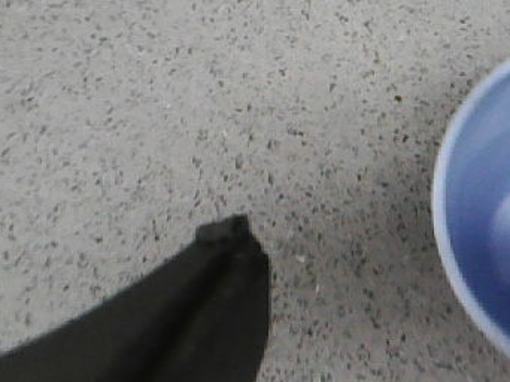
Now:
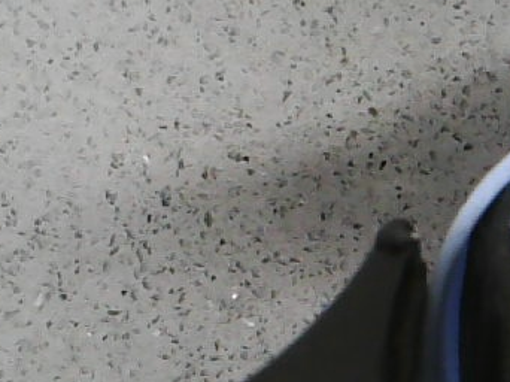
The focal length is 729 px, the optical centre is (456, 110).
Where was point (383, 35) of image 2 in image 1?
[407, 42]
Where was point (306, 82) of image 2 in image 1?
[347, 77]
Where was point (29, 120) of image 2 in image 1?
[135, 105]
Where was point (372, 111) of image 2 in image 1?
[397, 98]
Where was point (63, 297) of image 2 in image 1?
[156, 238]
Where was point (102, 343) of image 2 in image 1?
hidden
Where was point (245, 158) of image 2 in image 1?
[299, 133]
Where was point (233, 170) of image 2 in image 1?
[290, 142]
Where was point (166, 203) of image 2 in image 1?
[238, 167]
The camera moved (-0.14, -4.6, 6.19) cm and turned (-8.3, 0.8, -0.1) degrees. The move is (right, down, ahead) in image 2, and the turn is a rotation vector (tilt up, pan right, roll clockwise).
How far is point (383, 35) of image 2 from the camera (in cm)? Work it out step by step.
Match in image 1: (407, 42)
Lens distortion: small
With the camera's turn undone = (407, 42) rotated by (8.3, -0.8, 0.1) degrees = (396, -67)
Shift in y = -67 - 35 = -102 px
Pixels from centre = -67 - 110 = -177 px
Depth = (focal length * move down - pixels from centre * move ahead) / shift = (729 * (-4.6) - (-177) * 6.19) / (-102) = (-3353.4 - (-1095.63)) / (-102) = -2257.77 / (-102) = 22.1 cm
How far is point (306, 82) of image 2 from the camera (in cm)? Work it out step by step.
Match in image 1: (347, 77)
Lens distortion: small
With the camera's turn undone = (347, 77) rotated by (8.3, -0.8, 0.1) degrees = (335, -31)
Shift in y = -31 - 82 = -113 px
Pixels from centre = -31 - 110 = -141 px
Depth = (focal length * move down - pixels from centre * move ahead) / shift = (729 * (-4.6) - (-141) * 6.19) / (-113) = (-3353.4 - (-872.79)) / (-113) = -2480.61 / (-113) = 22.0 cm
